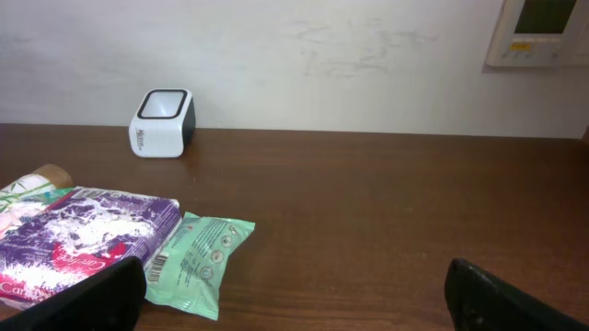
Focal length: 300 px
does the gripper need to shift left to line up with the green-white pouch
yes
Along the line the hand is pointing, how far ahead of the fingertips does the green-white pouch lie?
~5.0 inches
